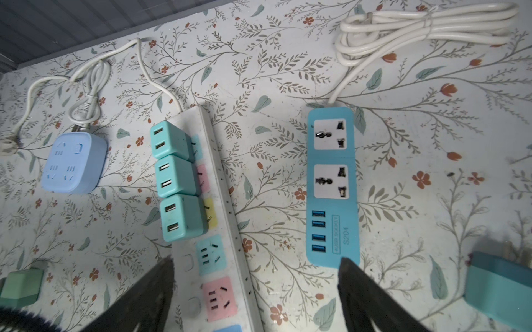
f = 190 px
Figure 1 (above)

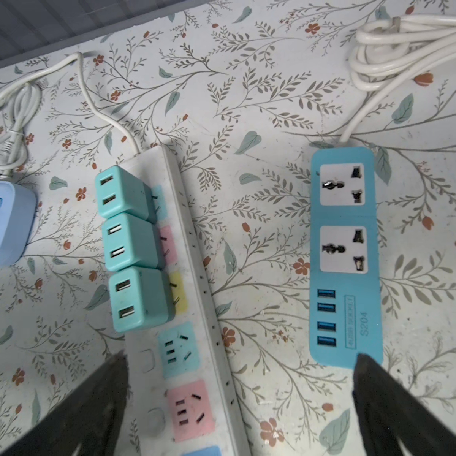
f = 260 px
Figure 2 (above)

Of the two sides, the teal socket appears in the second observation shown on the left.
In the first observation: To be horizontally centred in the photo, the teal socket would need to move right.
